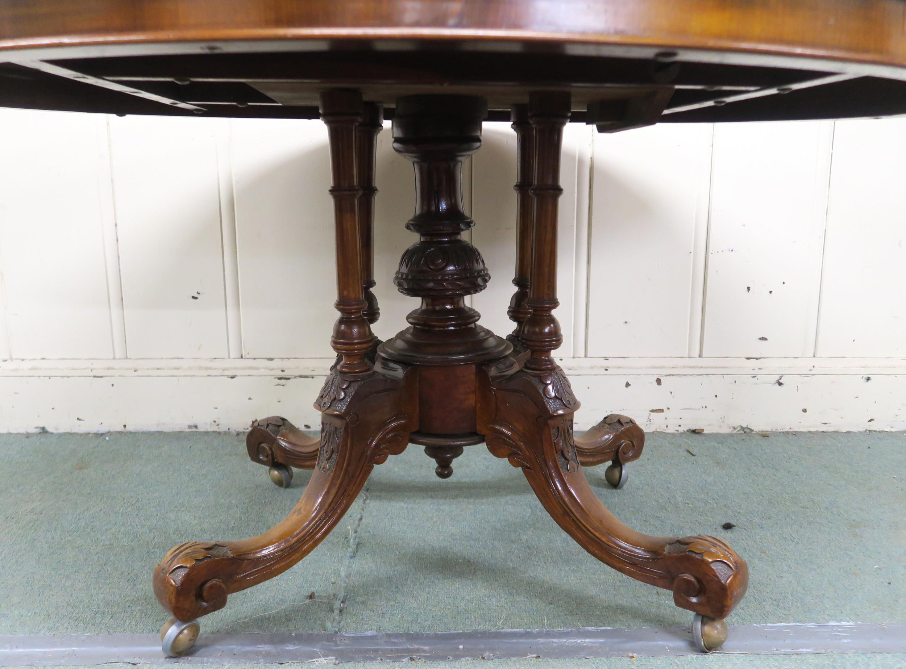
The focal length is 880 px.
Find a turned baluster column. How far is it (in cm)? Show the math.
Pixel: (348, 231)
Endpoints: (340, 90), (353, 372)
Size in pixels = √((353 - 340)² + (372 - 90)²) = 282 px
True size ≈ 36.4 cm
Depth = focal length × true size / size in pixels = 880 × 36.4 / 282 = 113.6 cm
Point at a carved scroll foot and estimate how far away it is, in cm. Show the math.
Pixel: (576, 508)
Endpoints: (480, 385), (727, 615)
Size in pixels = √((727 - 480)² + (615 - 385)²) = 338 px
True size ≈ 45.4 cm
Depth = focal length × true size / size in pixels = 880 × 45.4 / 338 = 118.2 cm
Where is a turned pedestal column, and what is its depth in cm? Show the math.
Pixel: (440, 274)
Endpoints: (437, 98), (448, 475)
Size in pixels = √((448 - 437)² + (475 - 98)²) = 377 px
True size ≈ 54.9 cm
Depth = focal length × true size / size in pixels = 880 × 54.9 / 377 = 128.1 cm
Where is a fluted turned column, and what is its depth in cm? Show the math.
Pixel: (545, 230)
Endpoints: (540, 368), (548, 94)
Size in pixels = √((548 - 540)² + (368 - 94)²) = 274 px
True size ≈ 36.3 cm
Depth = focal length × true size / size in pixels = 880 × 36.3 / 274 = 116.6 cm
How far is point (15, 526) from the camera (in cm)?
140.5
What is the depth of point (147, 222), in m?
1.801
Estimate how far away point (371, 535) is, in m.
1.377
